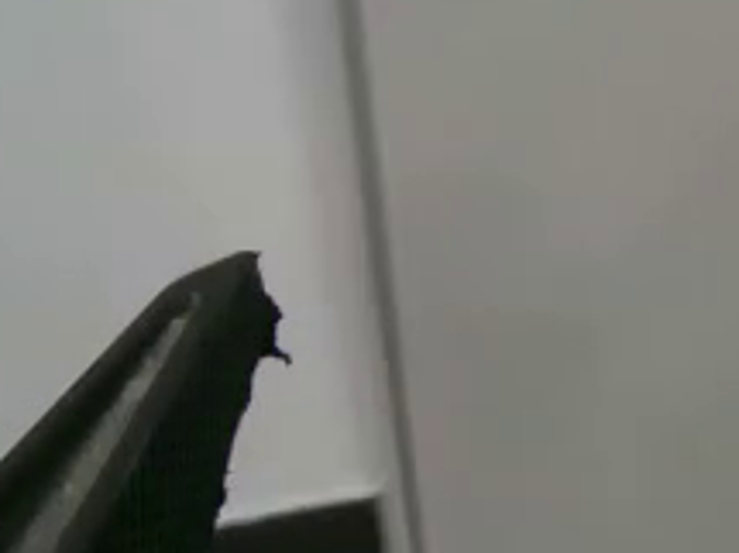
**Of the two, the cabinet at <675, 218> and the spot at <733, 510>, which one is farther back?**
the spot at <733, 510>

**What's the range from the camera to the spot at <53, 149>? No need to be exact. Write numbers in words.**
six hundred twenty-four millimetres

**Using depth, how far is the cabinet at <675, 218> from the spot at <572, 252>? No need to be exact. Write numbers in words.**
forty-one millimetres

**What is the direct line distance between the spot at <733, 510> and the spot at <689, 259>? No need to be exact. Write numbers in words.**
one hundred sixty-four millimetres

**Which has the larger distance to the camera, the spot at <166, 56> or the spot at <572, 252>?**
the spot at <166, 56>

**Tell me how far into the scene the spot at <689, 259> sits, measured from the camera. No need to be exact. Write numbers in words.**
four hundred fifteen millimetres

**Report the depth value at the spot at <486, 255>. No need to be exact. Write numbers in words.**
three hundred ninety-seven millimetres

